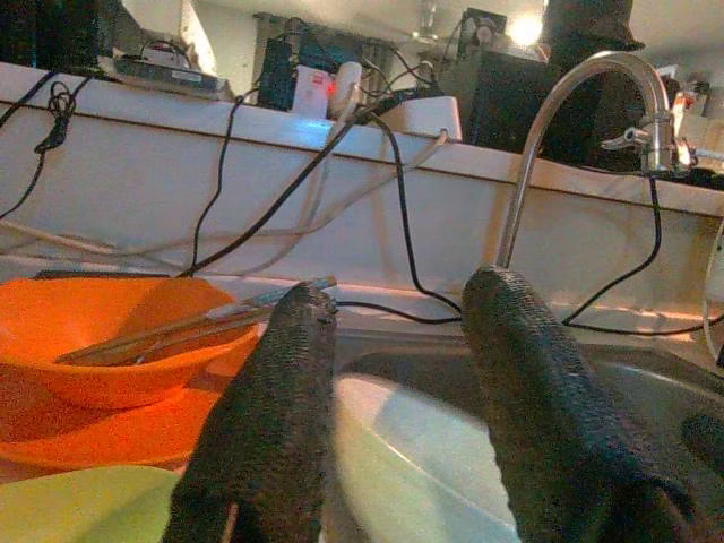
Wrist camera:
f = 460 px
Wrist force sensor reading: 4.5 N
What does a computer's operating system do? It manages the computer's hardware and lets other programs run on it.
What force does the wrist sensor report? The wrist sensor reports a force of 4.5 N.
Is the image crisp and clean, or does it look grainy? The image looks grainy, with visible noise.
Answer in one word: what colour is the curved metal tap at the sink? Silver
How far away from the viewer does the orange plate seen at column 103, row 423 sit (centimetres)? Answer in a sentence. As far as I can tell, the orange plate seen at column 103, row 423 is 31.2cm from the camera.
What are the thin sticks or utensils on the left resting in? They are resting in an orange bowl.
